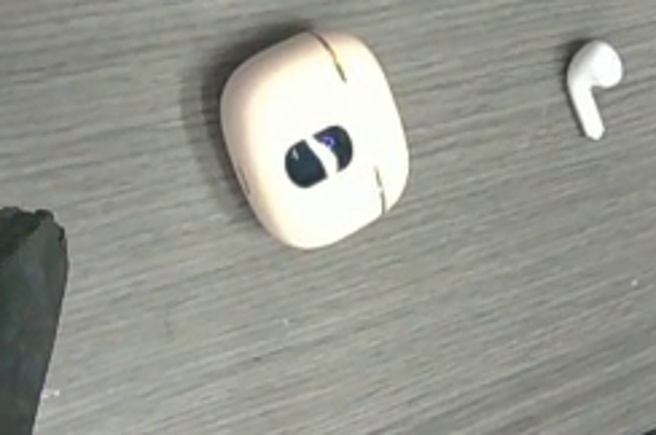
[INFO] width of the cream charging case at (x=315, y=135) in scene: 4 centimeters
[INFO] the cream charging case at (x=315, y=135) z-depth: 26 centimeters
